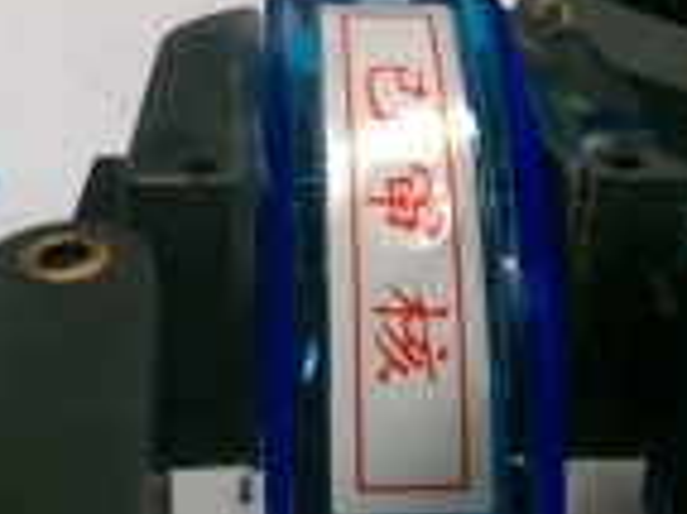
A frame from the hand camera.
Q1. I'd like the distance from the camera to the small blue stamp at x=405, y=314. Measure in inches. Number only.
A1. 3.5

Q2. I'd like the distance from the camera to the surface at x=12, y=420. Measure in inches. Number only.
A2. 2.5

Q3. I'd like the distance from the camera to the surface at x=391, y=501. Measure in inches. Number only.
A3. 3.5

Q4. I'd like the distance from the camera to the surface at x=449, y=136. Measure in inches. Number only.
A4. 3.6

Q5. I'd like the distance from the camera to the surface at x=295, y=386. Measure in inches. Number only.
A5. 3.5

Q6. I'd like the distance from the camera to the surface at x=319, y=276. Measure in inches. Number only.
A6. 3.5

